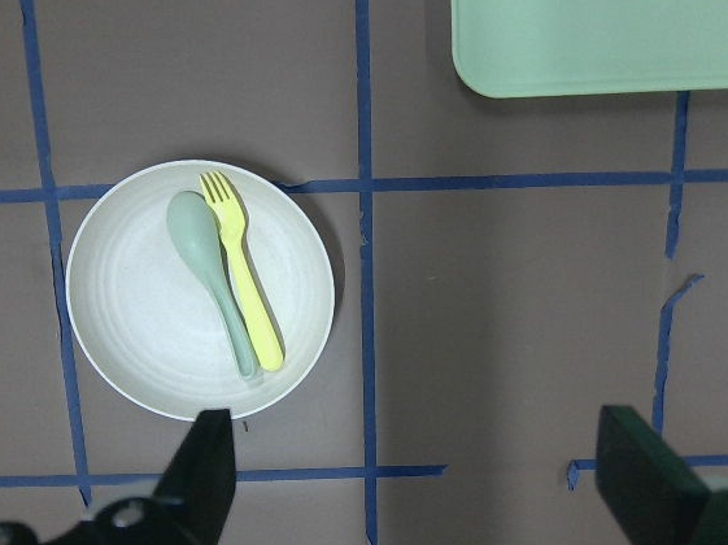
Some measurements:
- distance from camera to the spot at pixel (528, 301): 47.3 cm.
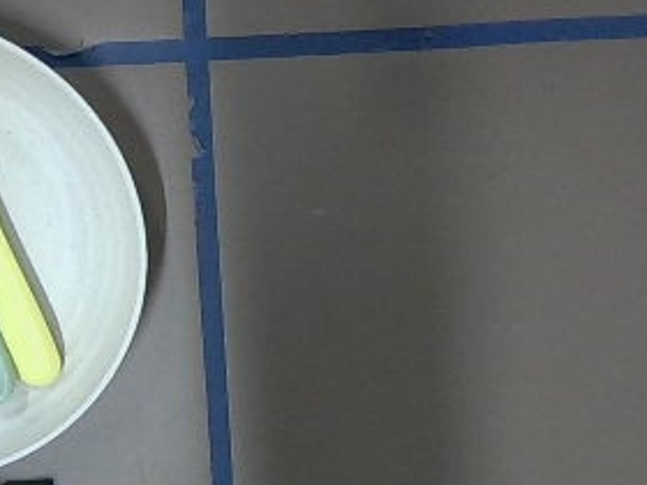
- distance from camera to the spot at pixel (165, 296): 47.6 cm.
